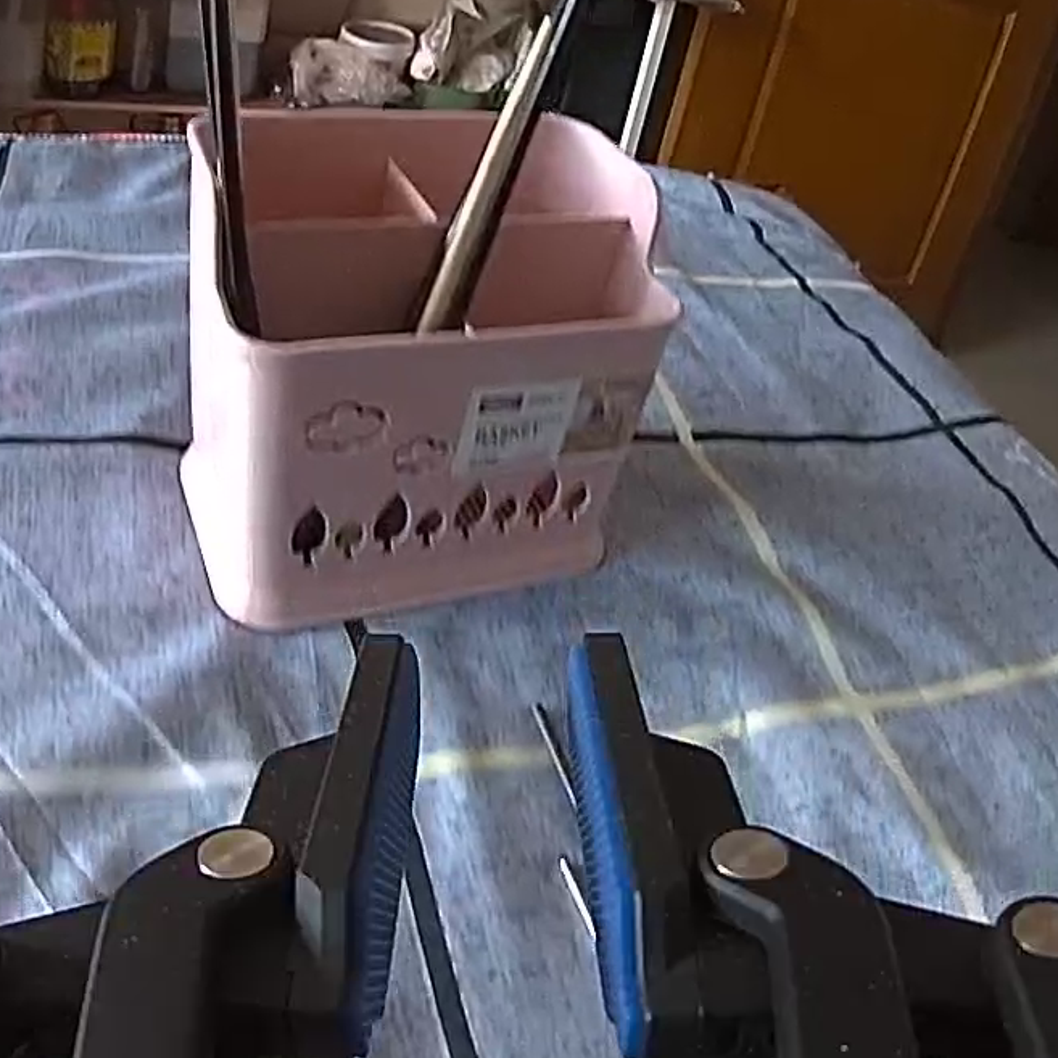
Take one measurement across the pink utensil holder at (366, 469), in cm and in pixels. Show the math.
Real size ~ 17.3 cm
Edges: (426, 604), (436, 113)
Size in the image = sqrt((436 - 426)**2 + (604 - 113)**2) = 491 px
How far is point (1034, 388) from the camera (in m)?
2.177
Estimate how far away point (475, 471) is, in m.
0.319
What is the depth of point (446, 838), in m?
0.267
